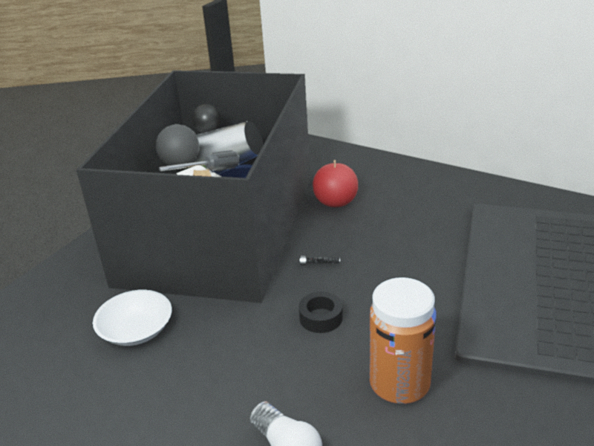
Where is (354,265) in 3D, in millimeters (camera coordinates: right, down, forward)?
(73, 54, 845)

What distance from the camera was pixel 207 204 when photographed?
72.9cm

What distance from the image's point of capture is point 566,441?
0.611 meters

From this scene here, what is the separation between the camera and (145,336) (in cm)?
72.4

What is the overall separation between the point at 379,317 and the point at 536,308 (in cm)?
23.5

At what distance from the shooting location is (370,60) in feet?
3.730

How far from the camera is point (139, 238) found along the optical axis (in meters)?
0.779

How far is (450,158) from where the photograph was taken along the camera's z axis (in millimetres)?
1153

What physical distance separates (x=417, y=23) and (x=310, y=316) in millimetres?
556

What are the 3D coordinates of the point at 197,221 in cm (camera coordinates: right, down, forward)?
(-11.2, -0.2, 74.6)

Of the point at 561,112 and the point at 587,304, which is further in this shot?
the point at 561,112

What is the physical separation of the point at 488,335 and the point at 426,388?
0.106 m

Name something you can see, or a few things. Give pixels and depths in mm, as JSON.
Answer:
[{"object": "bulb", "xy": [283, 427], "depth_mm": 594}, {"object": "screwdriver", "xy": [212, 161], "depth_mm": 809}, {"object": "ball", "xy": [177, 145], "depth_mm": 853}]

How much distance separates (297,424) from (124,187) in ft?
1.075

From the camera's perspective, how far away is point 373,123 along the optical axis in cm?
119.8

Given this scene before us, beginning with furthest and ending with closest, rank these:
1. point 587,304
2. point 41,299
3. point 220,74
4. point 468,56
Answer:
point 468,56, point 220,74, point 41,299, point 587,304

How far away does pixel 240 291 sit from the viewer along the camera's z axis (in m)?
0.791

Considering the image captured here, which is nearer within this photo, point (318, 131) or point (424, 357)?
point (424, 357)
